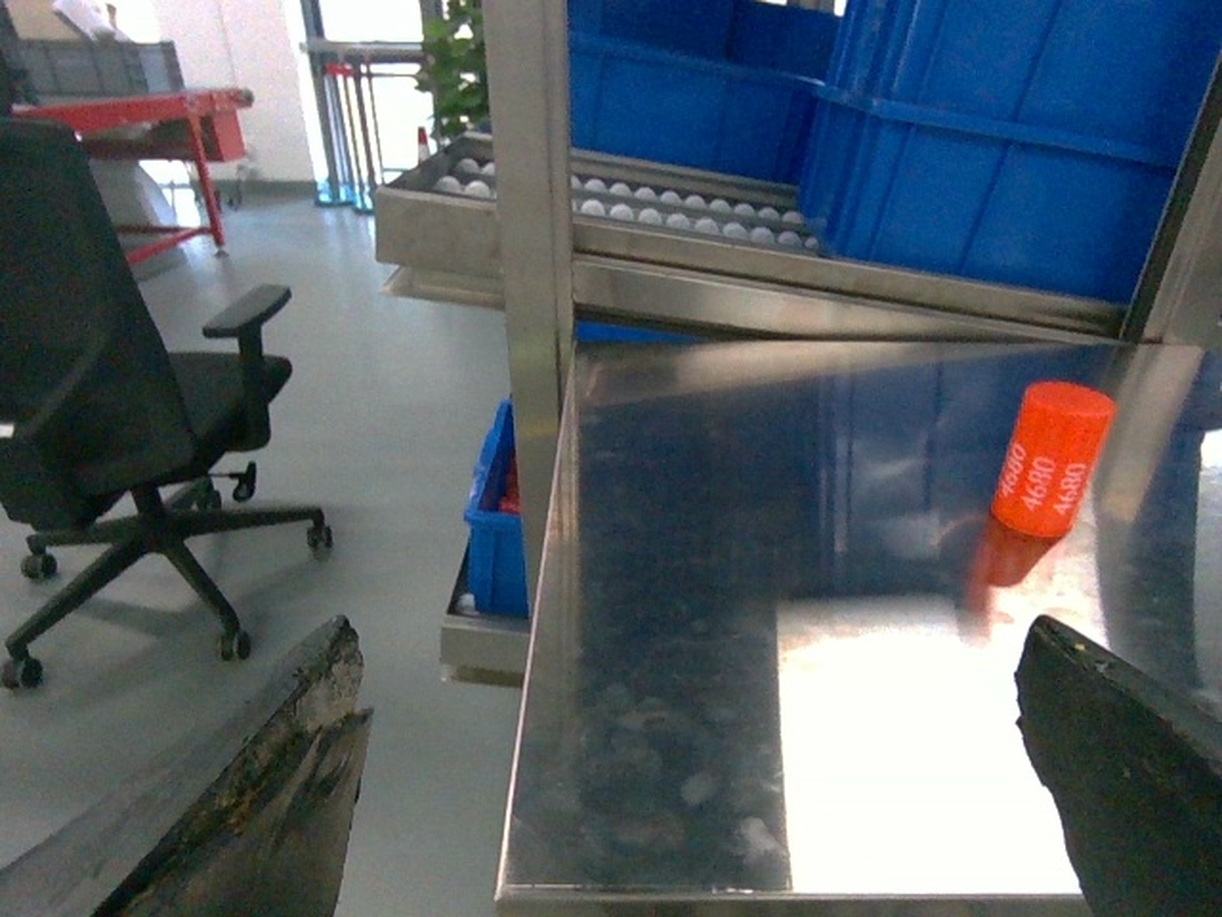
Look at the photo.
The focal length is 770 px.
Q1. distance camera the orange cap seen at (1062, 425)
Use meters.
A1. The orange cap seen at (1062, 425) sits about 0.424 m away.

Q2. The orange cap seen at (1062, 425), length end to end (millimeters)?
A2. About 91 mm, I think.

